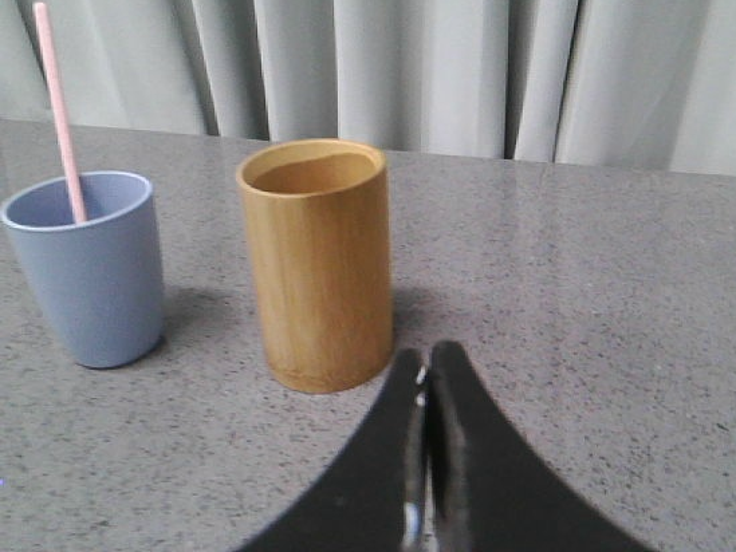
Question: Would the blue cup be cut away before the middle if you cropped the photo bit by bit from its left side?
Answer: yes

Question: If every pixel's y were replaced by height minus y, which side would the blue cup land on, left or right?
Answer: left

